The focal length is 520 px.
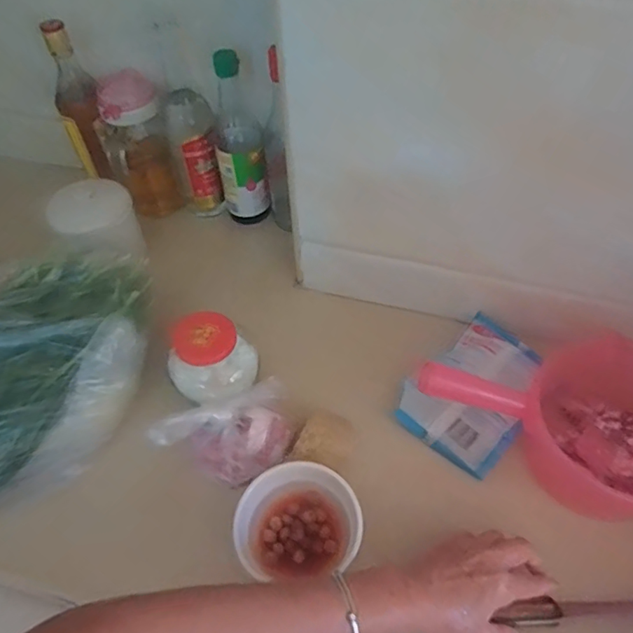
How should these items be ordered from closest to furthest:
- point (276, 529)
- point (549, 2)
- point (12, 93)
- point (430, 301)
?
point (549, 2), point (276, 529), point (430, 301), point (12, 93)

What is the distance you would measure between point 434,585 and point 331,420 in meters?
0.19

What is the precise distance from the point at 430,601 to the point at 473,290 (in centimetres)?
35.5

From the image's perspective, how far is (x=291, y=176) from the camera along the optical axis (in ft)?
1.91

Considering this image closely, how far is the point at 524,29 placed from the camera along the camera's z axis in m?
0.45

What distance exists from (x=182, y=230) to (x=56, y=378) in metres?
0.37

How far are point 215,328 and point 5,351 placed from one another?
219 mm

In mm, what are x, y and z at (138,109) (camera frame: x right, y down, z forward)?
(-240, -279, 702)

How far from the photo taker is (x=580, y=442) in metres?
0.53

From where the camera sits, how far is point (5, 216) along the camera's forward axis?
922 millimetres

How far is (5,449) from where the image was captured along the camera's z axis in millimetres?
522

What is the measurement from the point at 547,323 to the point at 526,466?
18.2 centimetres

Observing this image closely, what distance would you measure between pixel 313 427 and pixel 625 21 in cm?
46.2

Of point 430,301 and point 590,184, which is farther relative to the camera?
point 430,301

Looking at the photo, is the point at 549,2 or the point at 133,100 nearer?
the point at 549,2

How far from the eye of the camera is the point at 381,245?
2.090 feet

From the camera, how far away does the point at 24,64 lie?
1.00 m

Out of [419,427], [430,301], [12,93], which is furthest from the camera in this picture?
[12,93]

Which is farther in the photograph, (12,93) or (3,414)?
(12,93)

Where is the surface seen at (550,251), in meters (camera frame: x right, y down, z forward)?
(0.259, -0.072, 0.576)

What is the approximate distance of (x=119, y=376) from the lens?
0.57m

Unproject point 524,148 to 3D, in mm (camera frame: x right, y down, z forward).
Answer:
(206, -166, 516)

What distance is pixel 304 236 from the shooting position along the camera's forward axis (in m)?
0.66
